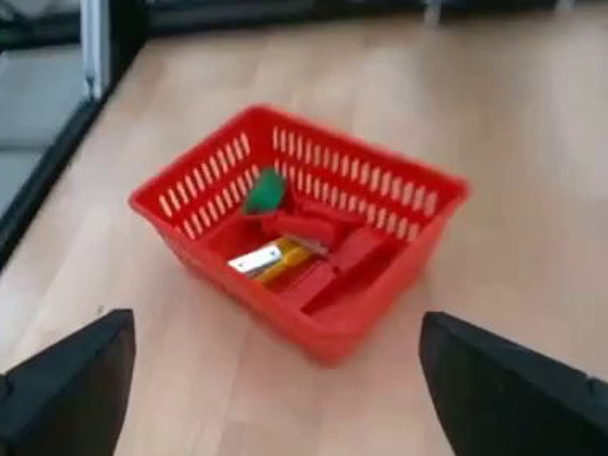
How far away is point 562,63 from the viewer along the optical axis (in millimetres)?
432

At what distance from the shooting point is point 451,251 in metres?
0.313

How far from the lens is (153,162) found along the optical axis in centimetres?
40.8

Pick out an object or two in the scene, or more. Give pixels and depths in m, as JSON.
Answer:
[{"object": "staplers", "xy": [324, 264], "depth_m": 0.311}]

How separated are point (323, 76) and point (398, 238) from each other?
0.208 m

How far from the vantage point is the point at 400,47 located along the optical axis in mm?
481

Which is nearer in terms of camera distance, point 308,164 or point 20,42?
point 308,164

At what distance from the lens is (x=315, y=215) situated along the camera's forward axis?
12.48 inches

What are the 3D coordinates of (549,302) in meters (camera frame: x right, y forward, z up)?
(0.124, 0.283, -0.038)

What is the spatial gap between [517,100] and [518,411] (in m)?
0.369

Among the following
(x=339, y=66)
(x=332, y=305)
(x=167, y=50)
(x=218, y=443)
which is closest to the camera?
(x=218, y=443)

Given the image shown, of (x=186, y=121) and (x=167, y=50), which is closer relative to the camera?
(x=186, y=121)

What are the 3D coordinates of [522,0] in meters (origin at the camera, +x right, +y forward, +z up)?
(0.187, 0.487, 0.197)

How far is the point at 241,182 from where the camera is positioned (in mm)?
350

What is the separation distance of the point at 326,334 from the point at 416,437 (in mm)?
65

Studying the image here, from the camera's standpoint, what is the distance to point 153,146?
0.422 meters

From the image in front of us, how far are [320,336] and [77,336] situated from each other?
153 millimetres

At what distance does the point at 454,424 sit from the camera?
0.096 meters
